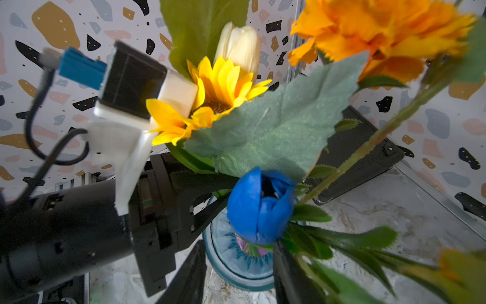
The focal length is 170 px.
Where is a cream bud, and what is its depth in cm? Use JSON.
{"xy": [240, 44], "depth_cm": 10.9}
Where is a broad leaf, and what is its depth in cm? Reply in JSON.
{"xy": [276, 126], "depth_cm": 8.7}
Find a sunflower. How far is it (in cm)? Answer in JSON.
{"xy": [224, 87], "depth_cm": 10.7}
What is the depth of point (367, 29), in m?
0.07
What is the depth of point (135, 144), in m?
0.10
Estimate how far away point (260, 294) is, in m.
0.31
